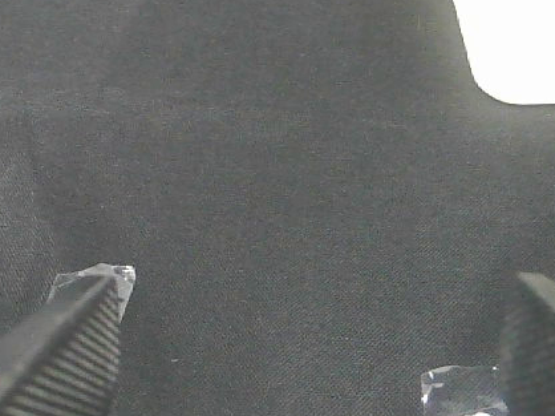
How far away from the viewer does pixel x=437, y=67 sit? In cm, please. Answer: 50.8 cm
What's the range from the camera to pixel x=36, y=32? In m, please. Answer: 0.536 m
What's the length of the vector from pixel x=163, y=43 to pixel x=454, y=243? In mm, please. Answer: 277 mm
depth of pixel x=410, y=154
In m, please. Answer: 0.459 m
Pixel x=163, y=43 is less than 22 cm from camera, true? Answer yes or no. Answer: no
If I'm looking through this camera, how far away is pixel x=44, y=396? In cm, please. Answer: 9.2 cm
